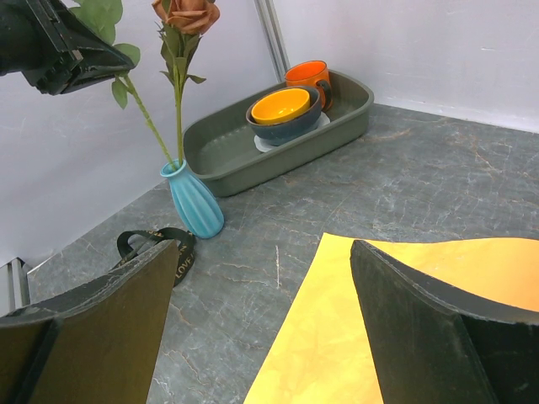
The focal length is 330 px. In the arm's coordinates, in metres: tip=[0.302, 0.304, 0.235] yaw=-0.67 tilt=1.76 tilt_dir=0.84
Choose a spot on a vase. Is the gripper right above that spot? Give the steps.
Vase: at (199, 210)
Spot straight below the gripper: below the picture
Offset right in the picture ≈ -0.145 m
Offset up in the picture ≈ 0.259 m
Picture right, in the arm's axes = (cos(yaw), sin(yaw)) = (cos(-0.67), sin(-0.67)) = (0.784, -0.621)
Picture up, in the arm's axes = (-sin(yaw), cos(yaw)) = (0.621, 0.784)
Move = offset right · picture right + offset up · picture up = -0.145 · (0.784, -0.621) + 0.259 · (0.621, 0.784) = (0.047, 0.293) m
New position = tip + move = (0.302, 0.304) + (0.047, 0.293) = (0.349, 0.597) m
Distance to move = √(0.047² + 0.293²) = 0.297 m
Lined up (within 0.02 m)? 0.297 ≥ 0.02, so no
